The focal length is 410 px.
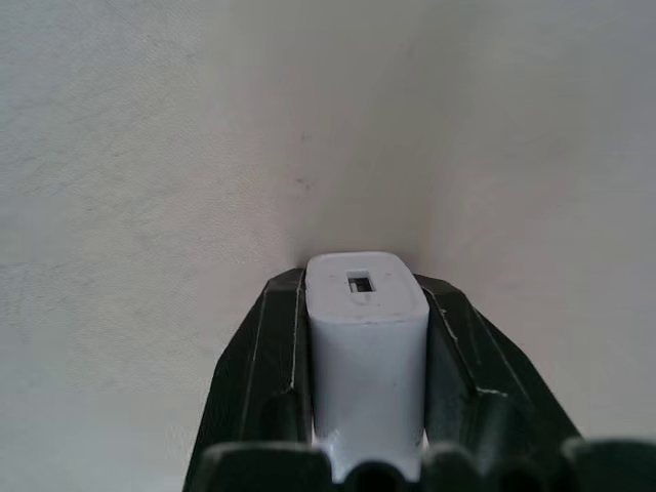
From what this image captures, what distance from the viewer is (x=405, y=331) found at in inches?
2.86

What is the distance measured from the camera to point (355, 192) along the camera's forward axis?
0.296 feet

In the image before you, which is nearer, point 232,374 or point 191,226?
point 232,374

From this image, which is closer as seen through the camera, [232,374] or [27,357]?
[232,374]

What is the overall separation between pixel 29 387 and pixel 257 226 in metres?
0.085

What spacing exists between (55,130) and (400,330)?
0.084m

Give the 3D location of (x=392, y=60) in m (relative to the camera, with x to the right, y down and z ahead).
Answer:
(0.014, -0.036, 0.079)

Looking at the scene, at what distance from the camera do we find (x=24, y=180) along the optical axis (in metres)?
0.091

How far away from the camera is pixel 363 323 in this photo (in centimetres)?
7.2

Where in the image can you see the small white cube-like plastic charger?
(366, 339)

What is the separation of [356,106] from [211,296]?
0.190 feet

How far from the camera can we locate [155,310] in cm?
10.6

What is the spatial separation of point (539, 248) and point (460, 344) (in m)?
0.044

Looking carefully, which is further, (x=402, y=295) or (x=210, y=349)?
(x=210, y=349)

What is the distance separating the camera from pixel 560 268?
10.0 cm

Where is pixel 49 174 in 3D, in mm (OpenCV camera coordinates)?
(-62, -16, 91)

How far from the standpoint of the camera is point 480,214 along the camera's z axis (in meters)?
0.093

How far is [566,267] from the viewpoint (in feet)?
0.327
